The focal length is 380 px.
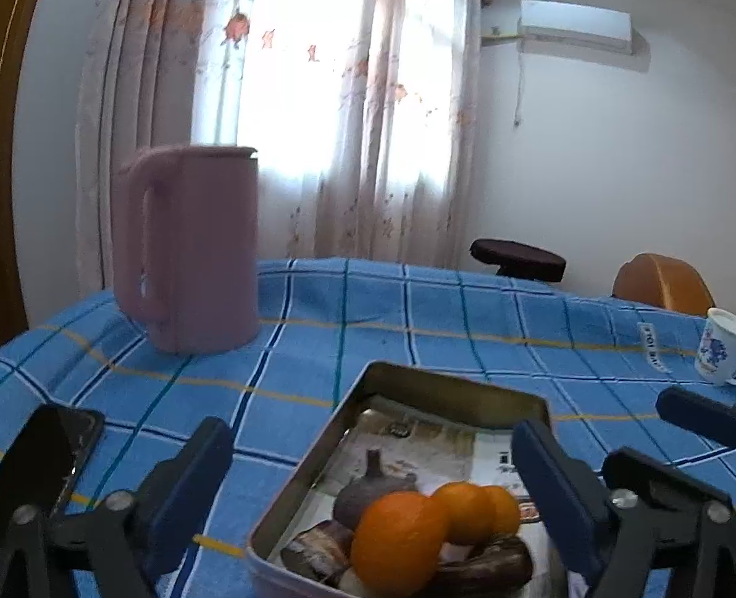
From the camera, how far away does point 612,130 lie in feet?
6.446

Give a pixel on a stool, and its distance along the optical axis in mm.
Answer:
(517, 257), 2038 mm

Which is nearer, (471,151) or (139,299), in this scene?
(139,299)

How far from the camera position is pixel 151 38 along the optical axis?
0.648m

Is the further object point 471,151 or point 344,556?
point 471,151

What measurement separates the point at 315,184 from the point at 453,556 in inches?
52.94

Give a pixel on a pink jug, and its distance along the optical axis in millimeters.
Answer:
(190, 248), 333 millimeters

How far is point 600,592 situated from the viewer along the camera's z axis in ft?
0.130

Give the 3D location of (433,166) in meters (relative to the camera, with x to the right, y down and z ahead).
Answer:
(0.389, -0.791, 2.131)

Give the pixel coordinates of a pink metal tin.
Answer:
(315, 471)

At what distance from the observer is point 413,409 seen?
305 millimetres

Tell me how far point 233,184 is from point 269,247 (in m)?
0.940

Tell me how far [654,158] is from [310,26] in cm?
224.1

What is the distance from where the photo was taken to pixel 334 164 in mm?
1409

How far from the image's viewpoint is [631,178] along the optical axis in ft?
6.493

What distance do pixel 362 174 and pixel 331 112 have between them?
0.297 metres

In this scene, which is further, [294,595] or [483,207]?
[483,207]

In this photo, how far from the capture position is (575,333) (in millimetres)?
466

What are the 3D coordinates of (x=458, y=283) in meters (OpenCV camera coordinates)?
(0.122, -0.021, 0.500)

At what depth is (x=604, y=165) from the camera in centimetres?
206.5

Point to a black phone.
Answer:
[36,477]
